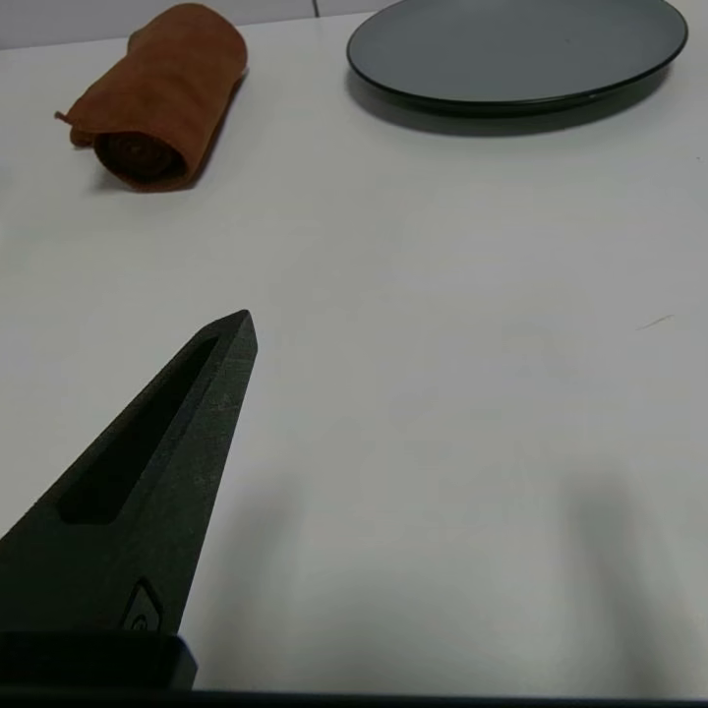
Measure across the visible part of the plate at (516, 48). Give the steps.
True span ~ 21.3 cm
Opposite edges: (347, 59), (674, 59)
Span in pixels = 674 - 347 = 327 px
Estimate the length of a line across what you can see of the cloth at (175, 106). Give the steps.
True span ~ 7.0 cm
Opposite edges: (124, 57), (214, 143)
Span in pixels = sqrt((214 - 124)**2 + (143 - 57)**2) = 124 px
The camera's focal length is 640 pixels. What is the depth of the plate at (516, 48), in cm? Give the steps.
Distance = focal length * true span / span in pixels = 640 * 21.3 / 327 = 41.7 cm
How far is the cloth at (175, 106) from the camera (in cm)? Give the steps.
Distance = focal length * true span / span in pixels = 640 * 7.0 / 124 = 36.1 cm
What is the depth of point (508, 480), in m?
0.209
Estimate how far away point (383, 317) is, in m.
0.275
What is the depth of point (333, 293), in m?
0.291
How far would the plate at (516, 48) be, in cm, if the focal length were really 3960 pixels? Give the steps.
Distance = focal length * true span / span in pixels = 3960 * 21.3 / 327 = 257.9 cm
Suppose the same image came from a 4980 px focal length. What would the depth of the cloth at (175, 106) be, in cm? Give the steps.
Distance = focal length * true span / span in pixels = 4980 * 7.0 / 124 = 281.1 cm
